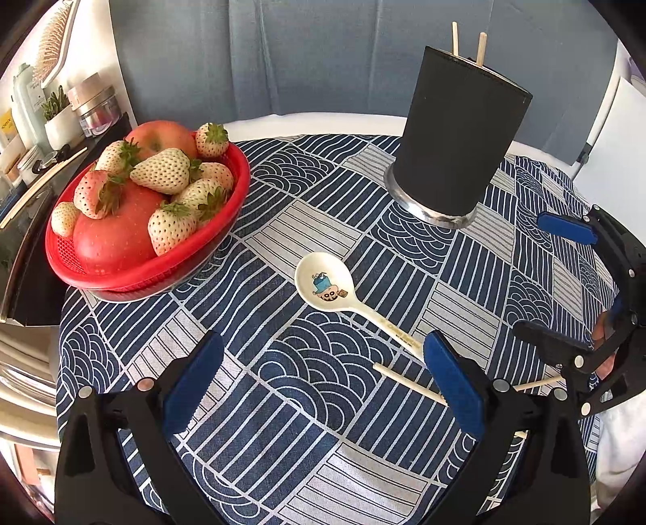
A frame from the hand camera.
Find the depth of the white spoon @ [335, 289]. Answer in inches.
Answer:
7.3 in.
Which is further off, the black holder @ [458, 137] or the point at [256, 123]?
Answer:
The point at [256, 123].
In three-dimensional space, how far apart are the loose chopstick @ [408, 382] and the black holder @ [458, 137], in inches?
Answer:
7.5 in.
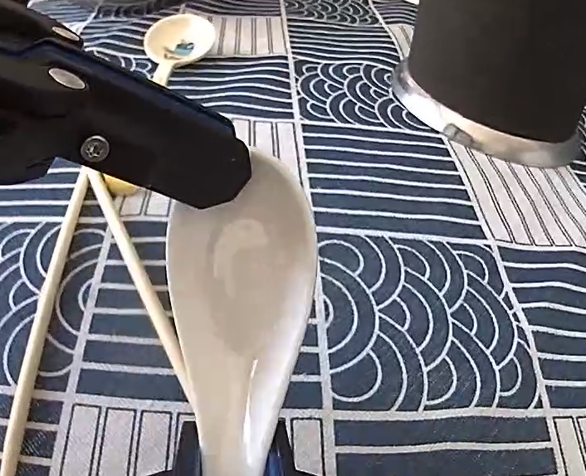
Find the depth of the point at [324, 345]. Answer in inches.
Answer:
6.1 in.
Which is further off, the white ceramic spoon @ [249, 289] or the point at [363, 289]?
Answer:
The point at [363, 289].
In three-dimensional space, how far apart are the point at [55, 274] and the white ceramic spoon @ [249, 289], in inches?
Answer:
3.3 in.
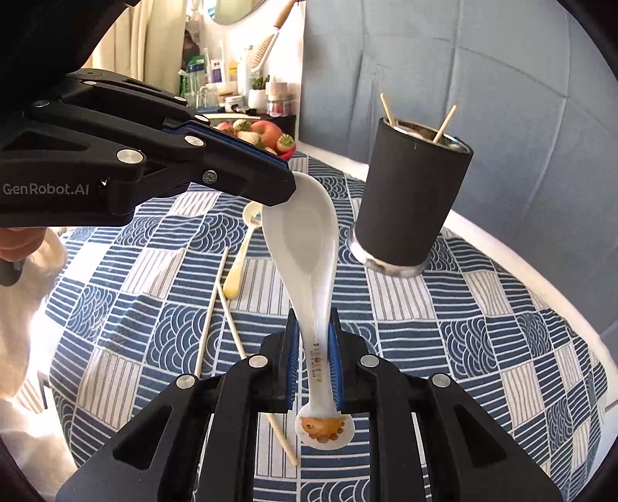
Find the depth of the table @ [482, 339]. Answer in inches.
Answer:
8.2 in.
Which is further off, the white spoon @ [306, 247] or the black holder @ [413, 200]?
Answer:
The black holder.
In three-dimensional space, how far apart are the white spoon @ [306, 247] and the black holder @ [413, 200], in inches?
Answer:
6.1 in.
